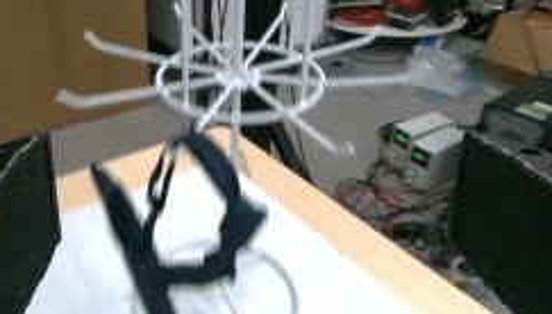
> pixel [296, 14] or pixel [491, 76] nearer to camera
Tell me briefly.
Pretty sure it's pixel [296, 14].
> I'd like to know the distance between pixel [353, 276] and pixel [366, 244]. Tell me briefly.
~0.07 m
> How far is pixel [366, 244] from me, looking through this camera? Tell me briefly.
It's roughly 0.52 m from the lens.
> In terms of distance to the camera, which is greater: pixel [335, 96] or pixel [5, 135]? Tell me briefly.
Pixel [335, 96], it's more distant.
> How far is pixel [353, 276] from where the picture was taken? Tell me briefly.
Approximately 0.45 m.
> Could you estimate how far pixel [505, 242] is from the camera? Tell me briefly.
Roughly 0.09 m from the viewpoint.
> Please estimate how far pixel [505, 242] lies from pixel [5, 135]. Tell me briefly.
About 2.03 m.
